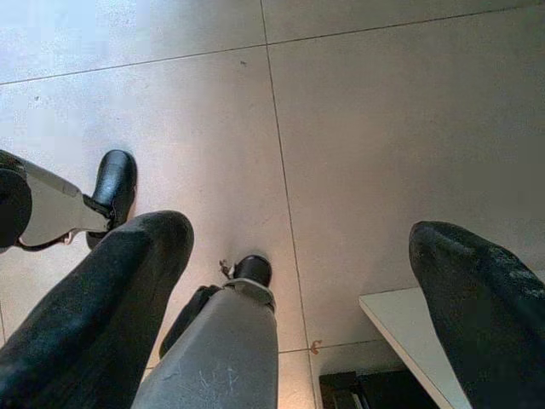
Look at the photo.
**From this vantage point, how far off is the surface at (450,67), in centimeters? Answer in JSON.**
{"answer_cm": 61.0}

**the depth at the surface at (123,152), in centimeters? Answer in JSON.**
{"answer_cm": 60.3}

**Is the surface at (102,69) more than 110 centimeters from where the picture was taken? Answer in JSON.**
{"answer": false}

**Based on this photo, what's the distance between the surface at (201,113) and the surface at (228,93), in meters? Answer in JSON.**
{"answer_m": 0.061}

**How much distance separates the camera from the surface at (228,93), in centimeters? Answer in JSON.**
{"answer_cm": 62.0}

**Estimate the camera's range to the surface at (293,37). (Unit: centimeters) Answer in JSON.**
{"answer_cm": 61.8}

